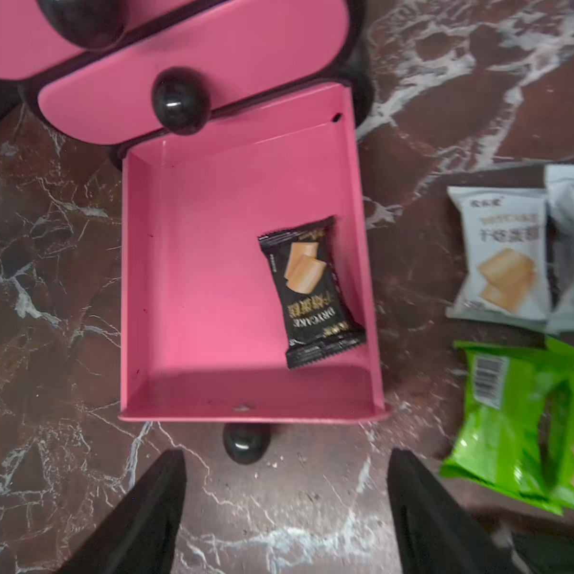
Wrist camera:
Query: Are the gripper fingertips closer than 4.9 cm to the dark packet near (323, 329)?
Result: no
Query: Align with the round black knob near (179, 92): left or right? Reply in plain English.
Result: left
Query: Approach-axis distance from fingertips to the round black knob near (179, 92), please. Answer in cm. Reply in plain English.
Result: Something like 12.0 cm.
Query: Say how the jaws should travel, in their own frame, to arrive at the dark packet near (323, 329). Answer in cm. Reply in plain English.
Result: The gripper should go 2.2 cm right, 2.3 cm down and 10.0 cm forward.
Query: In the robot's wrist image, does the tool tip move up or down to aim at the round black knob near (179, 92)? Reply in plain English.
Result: Should be up.
